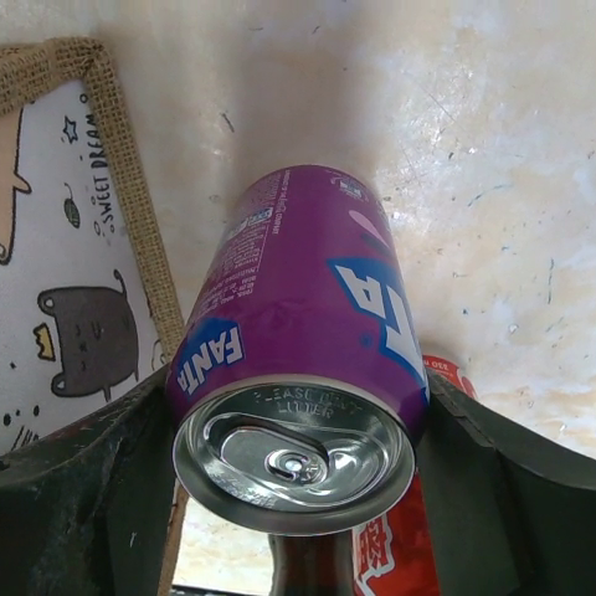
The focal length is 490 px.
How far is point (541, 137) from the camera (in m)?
0.179
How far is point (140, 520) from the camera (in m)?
0.096
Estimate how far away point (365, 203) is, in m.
0.166
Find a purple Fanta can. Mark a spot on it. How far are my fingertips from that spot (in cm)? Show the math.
Where the fingertips would meet: pixel (304, 368), depth ≈ 14.9 cm
Purple Fanta can: pixel (298, 396), depth ≈ 9.6 cm
Ahead = object depth - fingertip depth = 9.6 - 14.9 = -5.3 cm
Right of the fingertips ≈ 0.0 cm
Down from the fingertips ≈ -0.2 cm
Total distance = √(ahead² + right² + down²) = √((-5.3)² + 0.0² + (-0.2)²) = 5.3 cm
